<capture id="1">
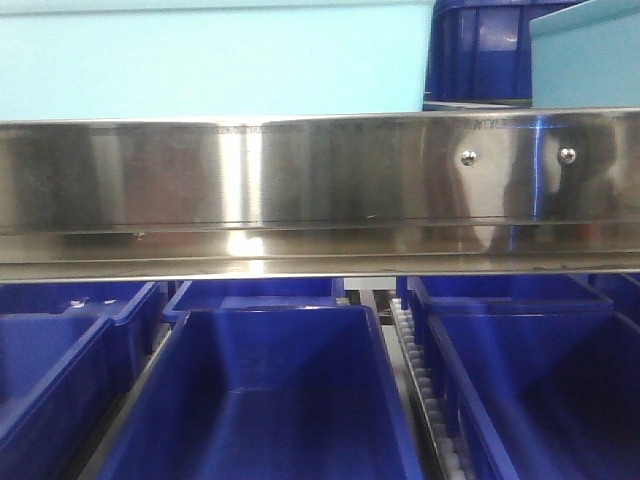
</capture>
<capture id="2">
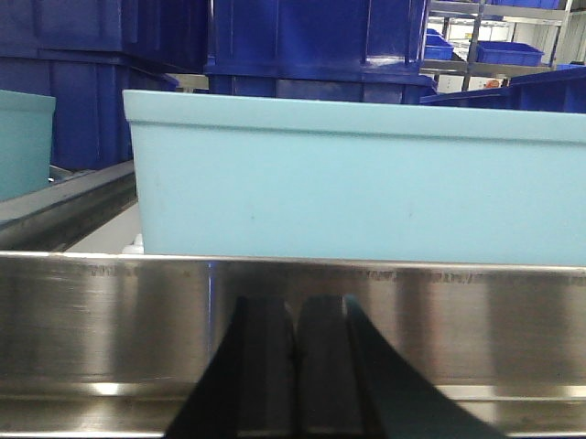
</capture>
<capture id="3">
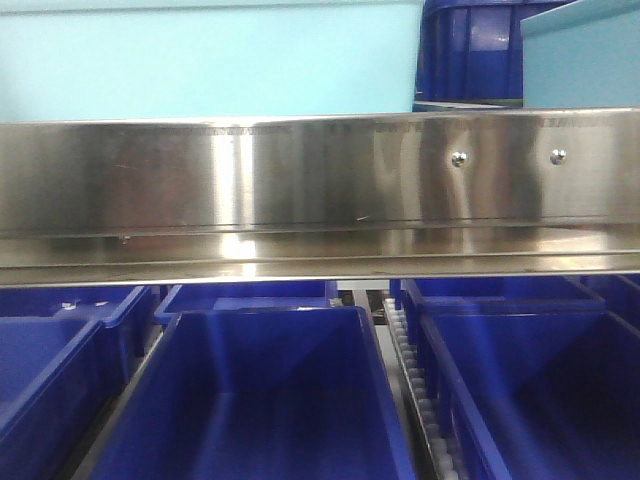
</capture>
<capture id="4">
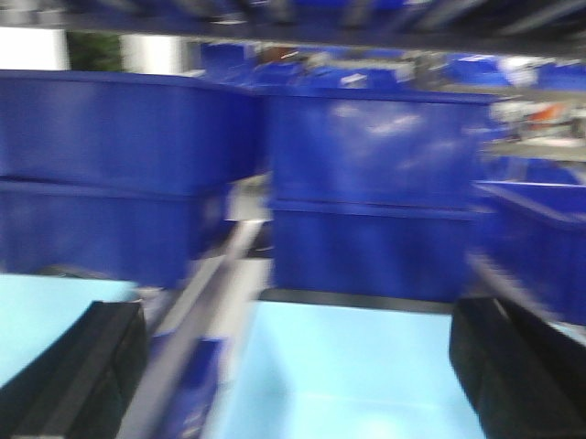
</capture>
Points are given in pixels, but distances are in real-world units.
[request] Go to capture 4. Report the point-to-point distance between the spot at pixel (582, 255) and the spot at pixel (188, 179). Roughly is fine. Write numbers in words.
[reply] twenty-five inches
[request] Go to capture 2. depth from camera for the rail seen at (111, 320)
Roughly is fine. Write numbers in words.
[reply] nine inches
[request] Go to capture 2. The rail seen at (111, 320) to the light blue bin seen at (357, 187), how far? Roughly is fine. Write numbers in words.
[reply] six inches
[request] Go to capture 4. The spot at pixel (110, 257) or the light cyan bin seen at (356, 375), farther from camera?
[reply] the spot at pixel (110, 257)
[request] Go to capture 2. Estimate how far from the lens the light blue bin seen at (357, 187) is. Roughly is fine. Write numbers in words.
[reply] ten inches
